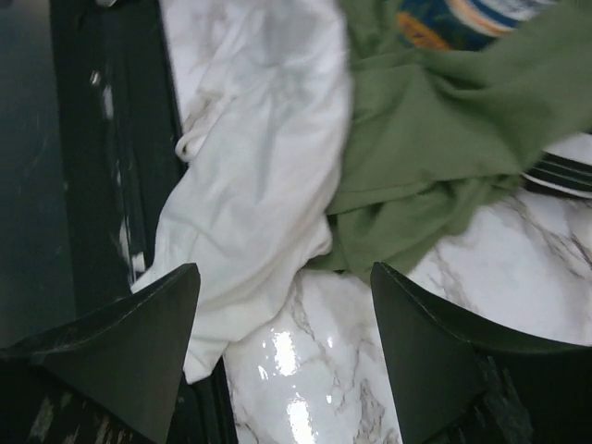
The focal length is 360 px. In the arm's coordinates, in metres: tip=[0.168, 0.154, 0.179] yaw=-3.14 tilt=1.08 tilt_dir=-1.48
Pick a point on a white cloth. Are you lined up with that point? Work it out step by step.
White cloth: at (243, 216)
Going straight down, the gripper lands at: (321, 284)
Error right in the picture: about -0.056 m
Error up in the picture: about 0.052 m
Picture right, in the arm's axes = (cos(yaw), sin(yaw)) = (cos(-3.14), sin(-3.14)) = (-1.000, -0.002)
Picture up, in the arm's axes = (-sin(yaw), cos(yaw)) = (0.002, -1.000)
Move = error right * picture right + error up * picture up = -0.056 * (-1.000, -0.002) + 0.052 * (0.002, -1.000) = (0.056, -0.052) m
Target = tip + move = (0.168, 0.154) + (0.056, -0.052) = (0.224, 0.102) m
Length of the move = sqrt(0.056^2 + (-0.052)^2) = 0.076 m
Lined up (within 0.02 m)? 0.076 >= 0.02, so no
